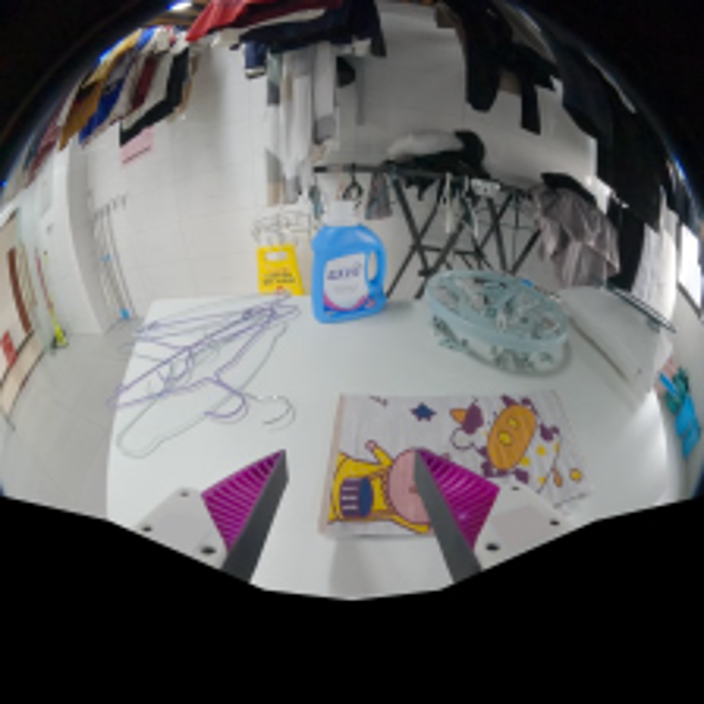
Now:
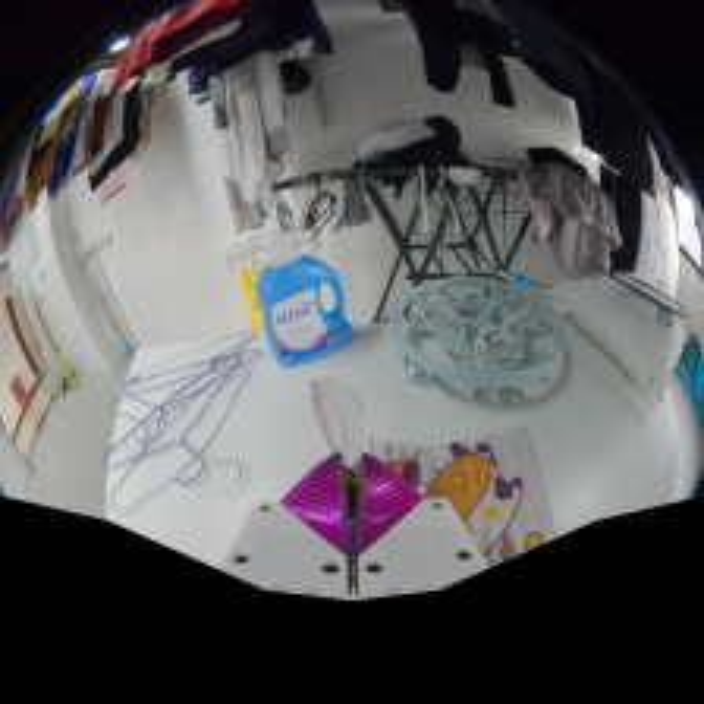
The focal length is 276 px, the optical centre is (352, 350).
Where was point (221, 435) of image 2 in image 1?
[262, 374]
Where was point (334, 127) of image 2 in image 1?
[367, 125]
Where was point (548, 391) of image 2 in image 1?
[552, 368]
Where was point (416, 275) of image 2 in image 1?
[427, 271]
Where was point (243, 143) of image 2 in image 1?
[291, 122]
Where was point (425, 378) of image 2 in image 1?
[455, 344]
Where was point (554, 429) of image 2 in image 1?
[560, 395]
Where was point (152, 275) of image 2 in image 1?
[162, 241]
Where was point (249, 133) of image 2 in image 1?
[299, 114]
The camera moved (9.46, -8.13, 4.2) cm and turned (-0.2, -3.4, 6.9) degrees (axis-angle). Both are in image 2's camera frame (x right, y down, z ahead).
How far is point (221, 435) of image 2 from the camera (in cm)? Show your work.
Match in image 1: (262, 374)
Lens distortion: too large to triangulate
Depth ~ 38.4 cm
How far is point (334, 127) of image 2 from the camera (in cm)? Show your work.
Match in image 1: (367, 125)
Lens distortion: too large to triangulate
Depth ~ 104.8 cm
